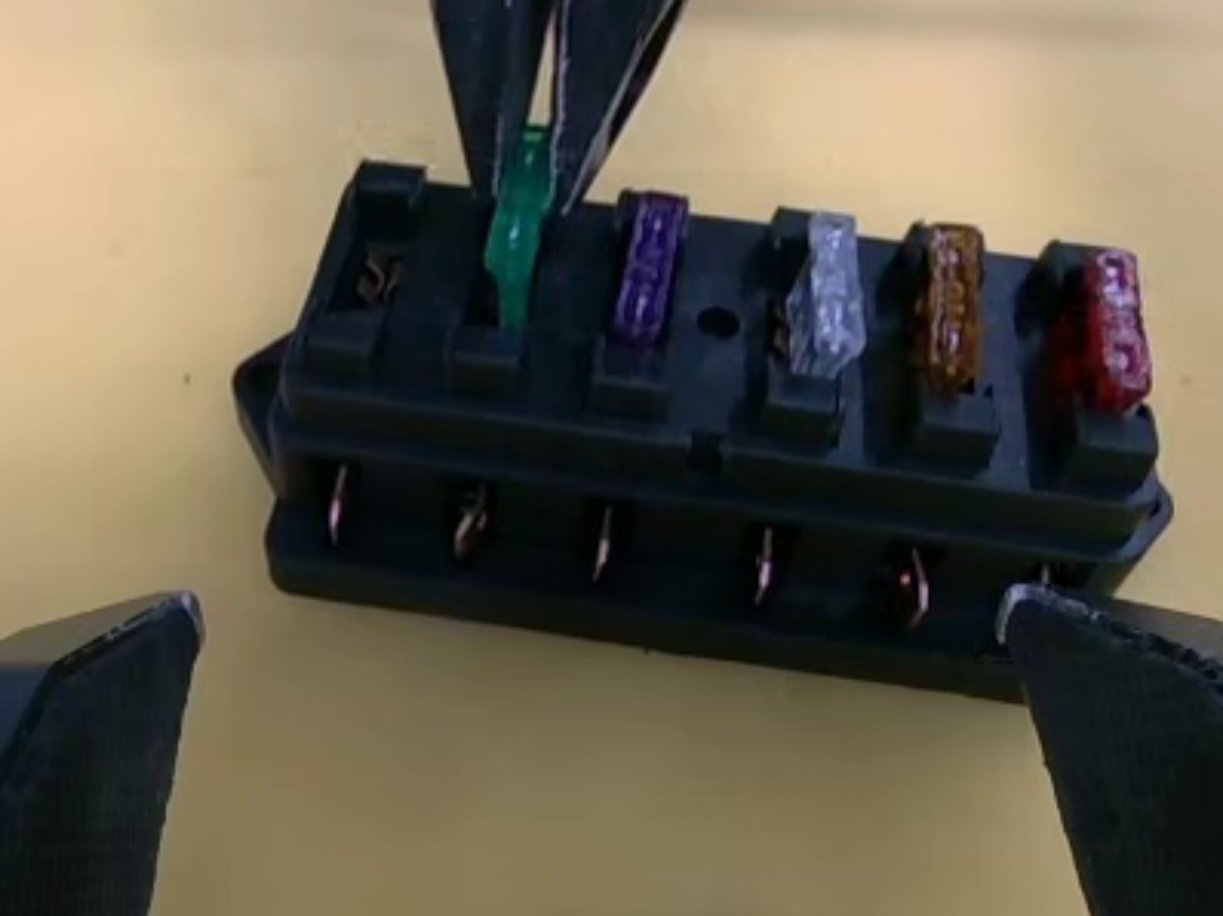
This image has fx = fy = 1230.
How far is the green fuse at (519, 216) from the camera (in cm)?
12.6
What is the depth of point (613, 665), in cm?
14.0
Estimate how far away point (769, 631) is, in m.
0.133
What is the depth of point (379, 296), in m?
0.137
